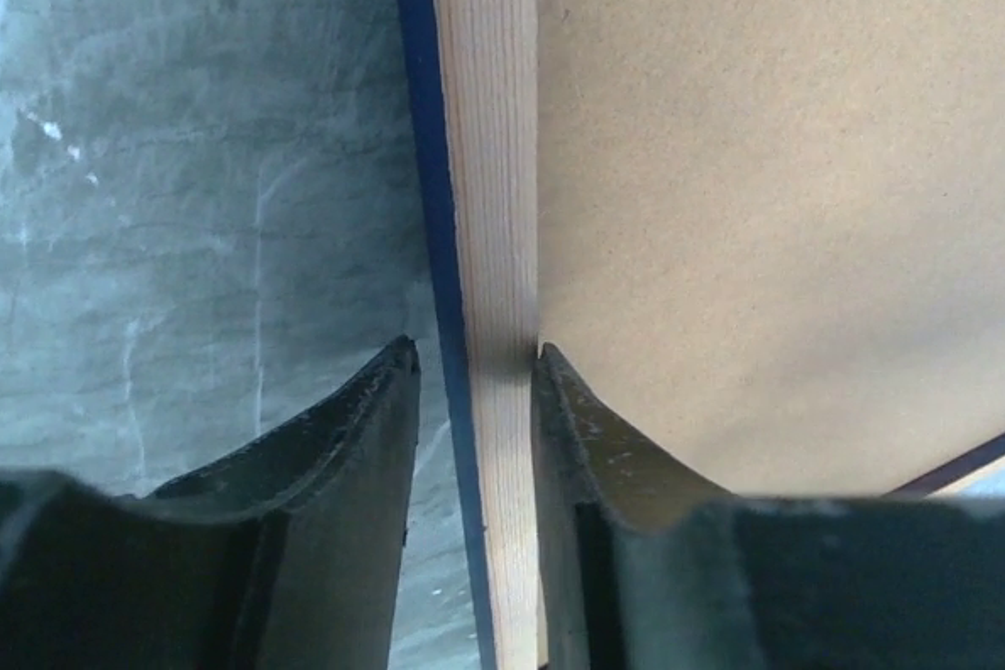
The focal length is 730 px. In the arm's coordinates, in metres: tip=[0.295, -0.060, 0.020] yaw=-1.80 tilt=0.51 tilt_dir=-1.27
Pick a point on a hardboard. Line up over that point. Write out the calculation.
Hardboard: at (884, 53)
Spot straight below the gripper: (475, 354)
Offset right in the picture ≈ 0.092 m
Offset up in the picture ≈ 0.050 m
Picture right, in the arm's axes = (cos(yaw), sin(yaw)) = (cos(-1.80), sin(-1.80)) = (-0.227, -0.974)
Picture up, in the arm's axes = (-sin(yaw), cos(yaw)) = (0.974, -0.227)
Move = offset right * picture right + offset up * picture up = 0.092 * (-0.227, -0.974) + 0.050 * (0.974, -0.227) = (0.028, -0.101) m
Goal = tip + move = (0.295, -0.060) + (0.028, -0.101) = (0.323, -0.161) m
Length of the move = sqrt(0.028^2 + (-0.101)^2) = 0.105 m
Lined up already (within 0.02 m)? 0.105 >= 0.02, so no
